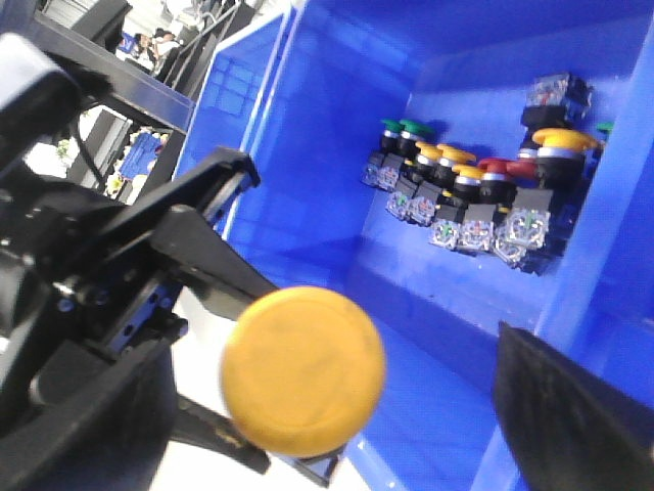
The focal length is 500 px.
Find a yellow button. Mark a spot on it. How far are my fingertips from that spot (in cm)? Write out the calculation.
Where the fingertips would meet: pixel (334, 371), depth ≈ 11.7 cm
Yellow button: pixel (302, 375), depth ≈ 11.1 cm
Ahead = object depth − fingertip depth = 11.1 − 11.7 = -0.6 cm
Right of the fingertips ≈ -0.7 cm
Down from the fingertips ≈ -0.1 cm
Total distance = √(ahead² + right² + down²) = √((-0.6)² + (-0.7)² + (-0.1)²) = 0.9 cm
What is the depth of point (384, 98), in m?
0.558
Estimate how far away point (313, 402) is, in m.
0.108
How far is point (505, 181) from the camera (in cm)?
35.2
